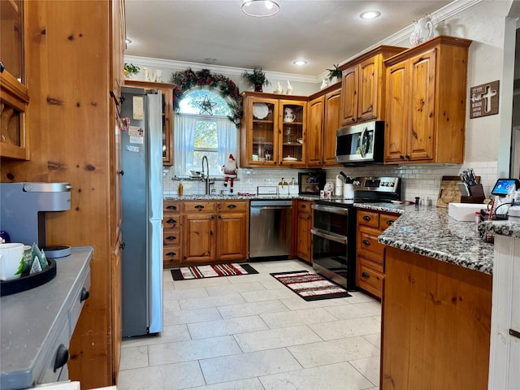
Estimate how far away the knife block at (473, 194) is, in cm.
270.7
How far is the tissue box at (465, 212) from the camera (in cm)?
213.1
